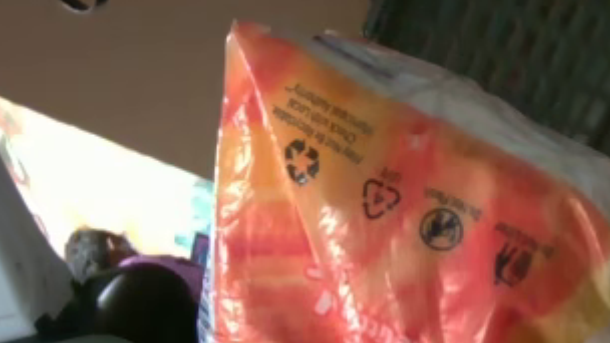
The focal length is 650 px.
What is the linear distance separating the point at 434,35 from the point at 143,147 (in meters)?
0.57

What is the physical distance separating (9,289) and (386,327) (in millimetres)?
397

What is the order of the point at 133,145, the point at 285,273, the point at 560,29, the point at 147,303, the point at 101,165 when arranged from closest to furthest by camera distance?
the point at 285,273 → the point at 147,303 → the point at 560,29 → the point at 133,145 → the point at 101,165

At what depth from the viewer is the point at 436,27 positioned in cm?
56.5

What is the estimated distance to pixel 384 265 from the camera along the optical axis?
0.08m

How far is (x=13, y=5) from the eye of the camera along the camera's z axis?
955 millimetres

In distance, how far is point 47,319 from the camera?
43.9 cm

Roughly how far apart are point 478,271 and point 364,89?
3.2 centimetres

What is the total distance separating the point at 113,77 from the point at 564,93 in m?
0.64

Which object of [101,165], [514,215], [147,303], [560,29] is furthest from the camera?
[101,165]

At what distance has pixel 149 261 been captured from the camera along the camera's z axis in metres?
0.51

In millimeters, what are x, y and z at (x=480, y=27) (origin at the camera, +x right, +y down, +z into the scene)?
(155, -127, 567)

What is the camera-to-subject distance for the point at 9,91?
3.255ft

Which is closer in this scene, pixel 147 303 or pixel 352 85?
pixel 352 85

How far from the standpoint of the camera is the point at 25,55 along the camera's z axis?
3.199ft

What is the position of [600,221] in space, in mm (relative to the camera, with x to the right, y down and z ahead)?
(39, 6, 80)

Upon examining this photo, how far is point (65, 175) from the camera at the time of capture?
291.2cm

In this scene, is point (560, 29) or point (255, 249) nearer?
point (255, 249)

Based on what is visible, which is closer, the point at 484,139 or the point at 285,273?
the point at 484,139

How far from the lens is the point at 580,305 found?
7.8cm

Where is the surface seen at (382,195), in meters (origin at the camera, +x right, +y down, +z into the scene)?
(0.011, 0.003, 0.087)

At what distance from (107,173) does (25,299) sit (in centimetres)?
254.0
